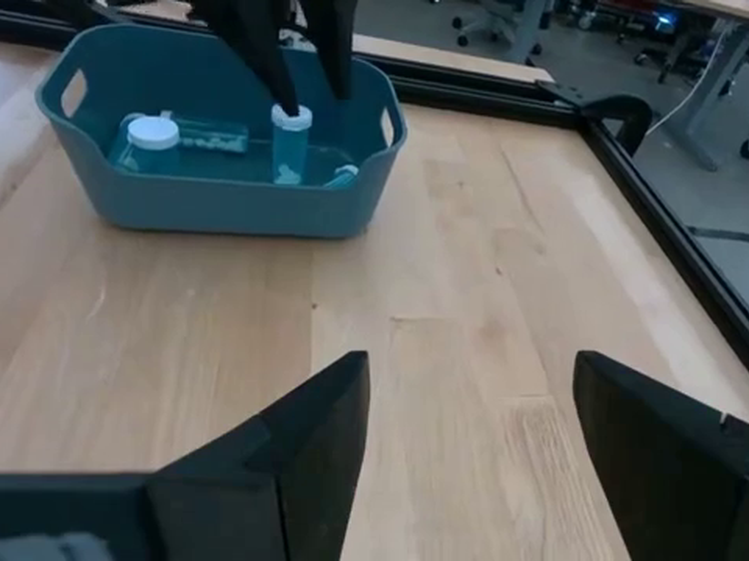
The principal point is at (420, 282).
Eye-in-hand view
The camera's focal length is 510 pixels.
Please provide the x, y, z coordinates, in centimetres, of the bottle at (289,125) in a frame centered at the closed fingertips of the gripper and aligned with the camera (x right, y down, z forward). (-9.9, -12.4, 22.7)
